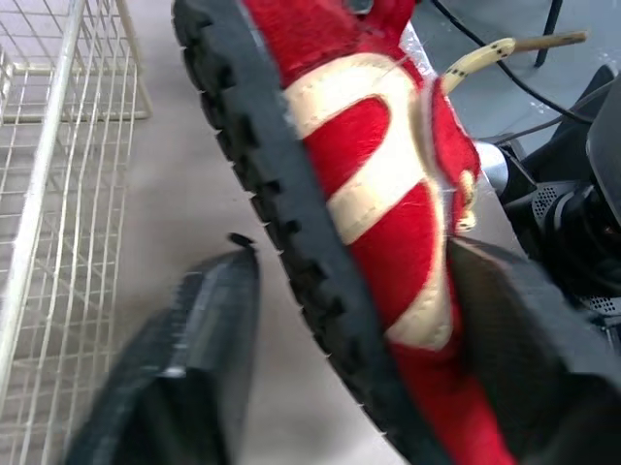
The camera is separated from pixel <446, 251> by 4.0 inches.
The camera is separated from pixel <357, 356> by 3.3 inches.
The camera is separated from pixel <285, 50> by 3.5 inches.
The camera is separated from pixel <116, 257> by 7.7 inches.
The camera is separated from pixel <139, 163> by 8.8 inches.
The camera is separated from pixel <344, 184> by 3.1 inches.
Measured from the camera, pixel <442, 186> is 3.6 inches away.
